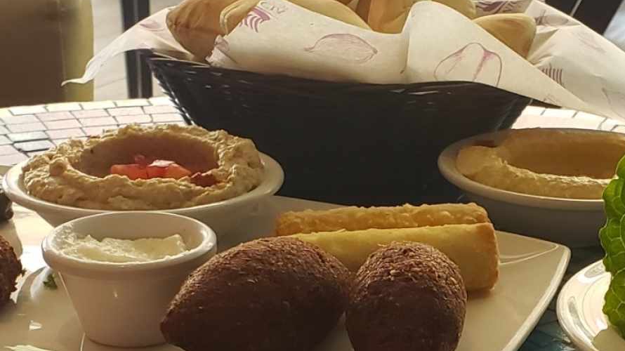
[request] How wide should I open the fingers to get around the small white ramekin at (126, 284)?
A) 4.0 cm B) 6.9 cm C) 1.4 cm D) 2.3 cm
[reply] B) 6.9 cm
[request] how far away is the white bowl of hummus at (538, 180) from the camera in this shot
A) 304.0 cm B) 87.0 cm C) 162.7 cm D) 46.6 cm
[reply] B) 87.0 cm
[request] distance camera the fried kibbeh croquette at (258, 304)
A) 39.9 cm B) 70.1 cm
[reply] B) 70.1 cm
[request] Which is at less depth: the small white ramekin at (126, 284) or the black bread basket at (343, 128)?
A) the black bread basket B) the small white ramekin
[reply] B) the small white ramekin
